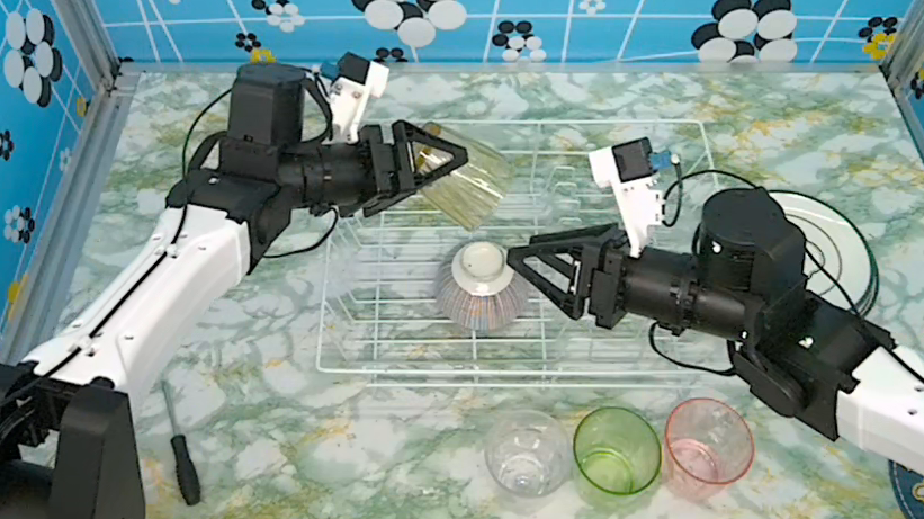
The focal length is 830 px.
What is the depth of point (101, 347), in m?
0.484
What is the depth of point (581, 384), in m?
0.922
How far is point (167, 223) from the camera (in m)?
0.589
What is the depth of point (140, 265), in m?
0.548
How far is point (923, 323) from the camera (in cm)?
96.4
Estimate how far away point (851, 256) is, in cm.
98.7
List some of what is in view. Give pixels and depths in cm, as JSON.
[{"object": "black screwdriver", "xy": [182, 463], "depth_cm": 85.6}]
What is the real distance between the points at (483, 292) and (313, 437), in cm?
23.8
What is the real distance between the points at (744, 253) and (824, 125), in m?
0.671
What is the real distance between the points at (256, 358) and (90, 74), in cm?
55.6
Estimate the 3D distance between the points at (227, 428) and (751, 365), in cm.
56.6
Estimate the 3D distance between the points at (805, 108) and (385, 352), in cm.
68.7
